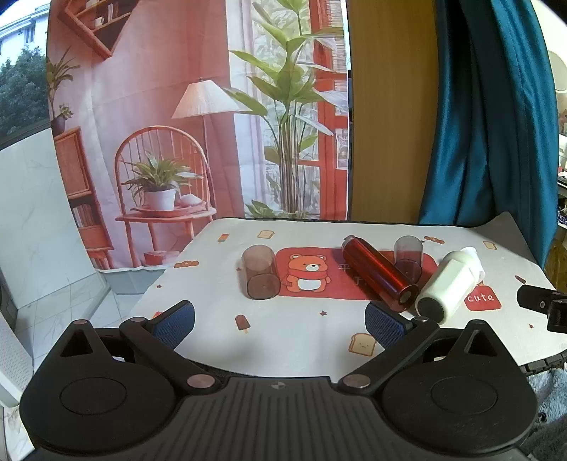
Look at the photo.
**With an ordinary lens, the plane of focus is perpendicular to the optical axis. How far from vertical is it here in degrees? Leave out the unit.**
27

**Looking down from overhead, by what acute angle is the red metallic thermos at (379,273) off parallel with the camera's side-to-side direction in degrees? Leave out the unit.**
66

